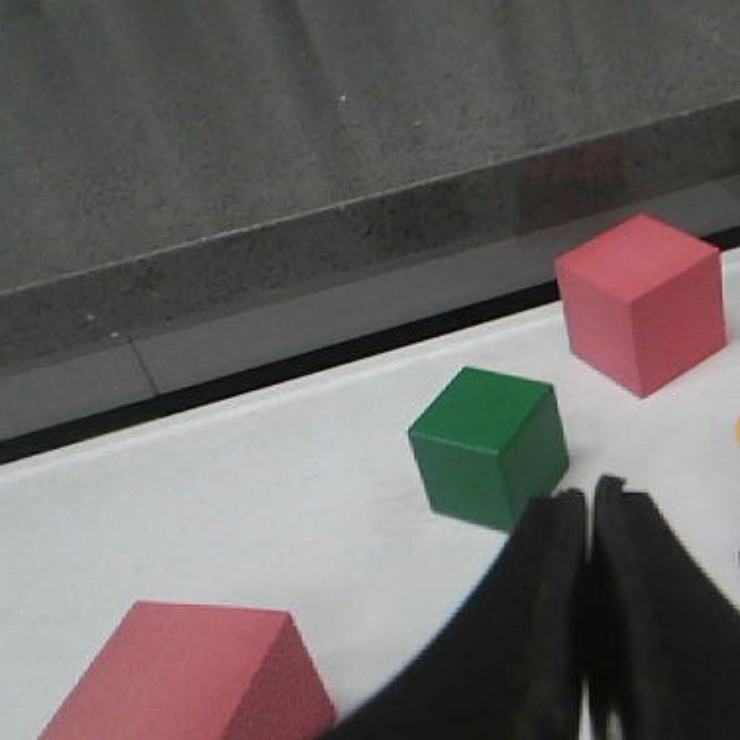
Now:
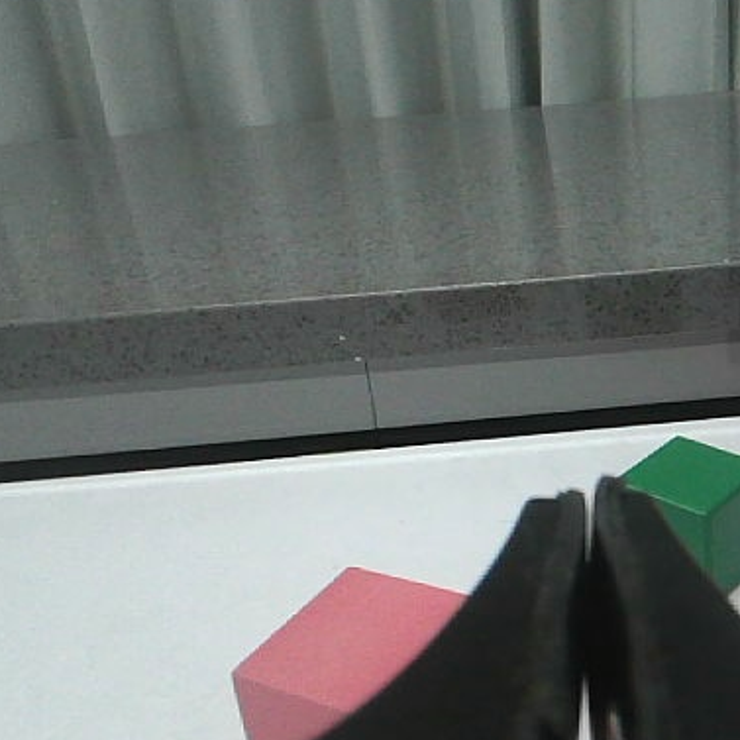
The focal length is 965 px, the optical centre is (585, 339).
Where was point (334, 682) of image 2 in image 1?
[139, 738]
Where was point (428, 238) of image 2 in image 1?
[167, 175]
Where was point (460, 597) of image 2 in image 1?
[257, 612]
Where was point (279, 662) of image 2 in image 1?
[79, 727]
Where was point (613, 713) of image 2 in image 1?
on the gripper
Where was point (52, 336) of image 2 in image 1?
out of view
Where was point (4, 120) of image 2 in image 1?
out of view
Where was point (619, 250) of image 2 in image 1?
[377, 162]
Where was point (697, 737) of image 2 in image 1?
on the gripper
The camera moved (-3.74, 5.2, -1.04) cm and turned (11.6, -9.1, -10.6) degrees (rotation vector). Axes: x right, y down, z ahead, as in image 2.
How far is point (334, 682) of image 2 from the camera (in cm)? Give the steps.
In image 1: (139, 738)
Lens distortion: small
Without the rotation = (139, 738) rotated by (-11.6, 9.1, 10.6) degrees = (195, 870)
Shift in y = 870 − 682 = 188 px
Pixels from centre = 870 − 339 = 531 px
Depth = (focal length × move down − pixels from centre × move ahead) ÷ shift = (965 × 5.2 − 531 × (-1.04)) ÷ 188 = (5018 − (-552.24)) ÷ 188 = 5570.24 ÷ 188 = 29.6 cm
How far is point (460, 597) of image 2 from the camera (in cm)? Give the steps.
In image 1: (257, 612)
Lens distortion: small
Without the rotation = (257, 612) rotated by (-11.6, 9.1, 10.6) degrees = (339, 764)
Shift in y = 764 − 597 = 167 px
Pixels from centre = 764 − 339 = 425 px
Depth = (focal length × move down − pixels from centre × move ahead) ÷ shift = (965 × 5.2 − 425 × (-1.04)) ÷ 167 = (5018 − (-442)) ÷ 167 = 5460 ÷ 167 = 32.7 cm
